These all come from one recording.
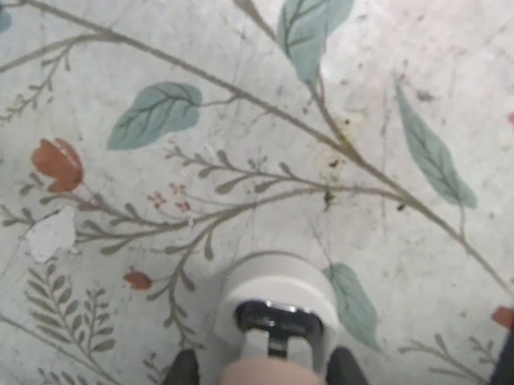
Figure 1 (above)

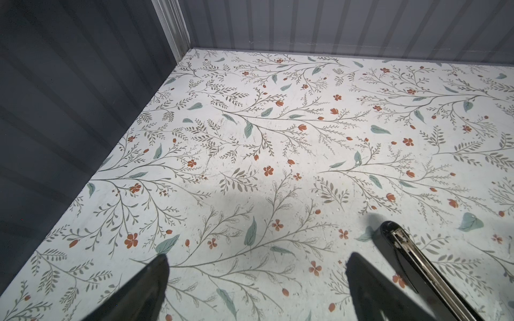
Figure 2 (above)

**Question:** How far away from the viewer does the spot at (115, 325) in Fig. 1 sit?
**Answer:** The depth of the spot at (115, 325) in Fig. 1 is 12.7 cm.

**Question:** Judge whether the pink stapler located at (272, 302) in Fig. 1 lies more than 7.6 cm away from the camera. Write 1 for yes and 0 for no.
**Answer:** 1

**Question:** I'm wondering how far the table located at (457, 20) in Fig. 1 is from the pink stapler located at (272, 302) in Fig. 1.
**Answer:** The straight-line distance between the pink stapler located at (272, 302) in Fig. 1 and the table located at (457, 20) in Fig. 1 is 6.5 cm.

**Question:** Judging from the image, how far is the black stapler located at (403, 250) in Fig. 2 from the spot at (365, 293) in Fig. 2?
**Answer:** distance from the black stapler located at (403, 250) in Fig. 2 to the spot at (365, 293) in Fig. 2 is roughly 16.5 cm

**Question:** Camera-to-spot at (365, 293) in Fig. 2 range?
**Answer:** The image puts the spot at (365, 293) in Fig. 2 at a depth of 7.9 cm.

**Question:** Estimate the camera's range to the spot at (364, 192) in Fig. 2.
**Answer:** The spot at (364, 192) in Fig. 2 lies at roughly 25.7 cm from the camera.

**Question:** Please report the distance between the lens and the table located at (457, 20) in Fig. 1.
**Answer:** The table located at (457, 20) in Fig. 1 has a depth from the camera of 8.1 cm.

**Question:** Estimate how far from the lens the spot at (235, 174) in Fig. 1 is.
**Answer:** Looking through the camera, the spot at (235, 174) in Fig. 1 is about 10.2 cm away.

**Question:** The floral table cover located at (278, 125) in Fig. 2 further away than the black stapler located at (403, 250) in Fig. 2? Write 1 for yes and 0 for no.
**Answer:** 1

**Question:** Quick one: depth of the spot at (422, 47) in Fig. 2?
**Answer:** The estimated depth of the spot at (422, 47) in Fig. 2 from the camera is 43.3 cm.

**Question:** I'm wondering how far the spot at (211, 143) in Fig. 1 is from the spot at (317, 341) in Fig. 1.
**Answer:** In the real scene, the spot at (317, 341) in Fig. 1 and the spot at (211, 143) in Fig. 1 are separated by 4.5 cm, point to point.

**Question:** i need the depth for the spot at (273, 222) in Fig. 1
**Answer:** The distance between the lens and the spot at (273, 222) in Fig. 1 is 10.6 cm.

